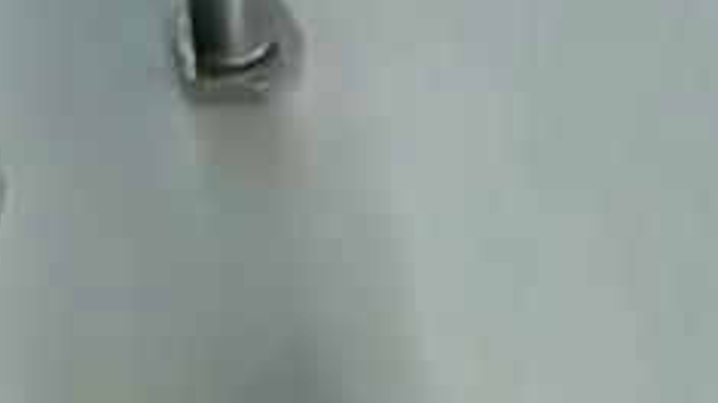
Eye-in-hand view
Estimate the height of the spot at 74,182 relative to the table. About 0.0 inches.
